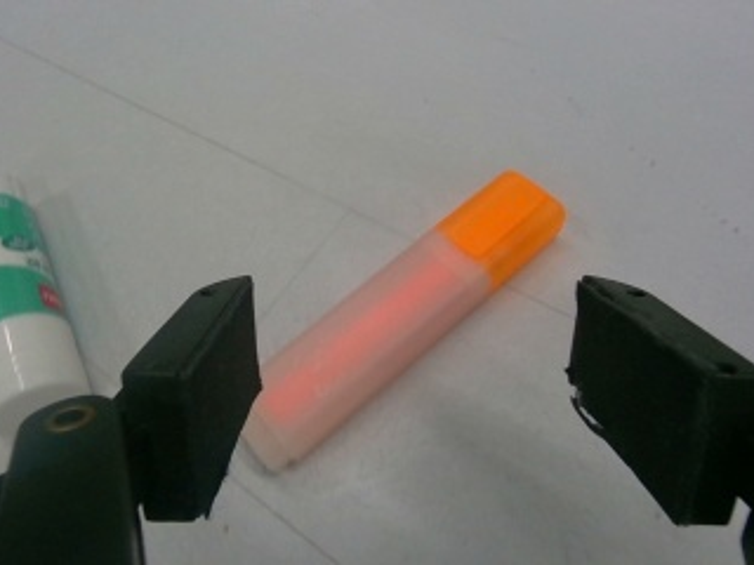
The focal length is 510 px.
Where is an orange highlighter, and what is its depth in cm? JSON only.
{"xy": [406, 311], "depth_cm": 14.5}
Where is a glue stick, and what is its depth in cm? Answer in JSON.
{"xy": [5, 293], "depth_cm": 15.0}
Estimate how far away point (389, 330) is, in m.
0.143
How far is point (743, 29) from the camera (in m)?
0.208
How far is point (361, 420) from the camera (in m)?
0.146
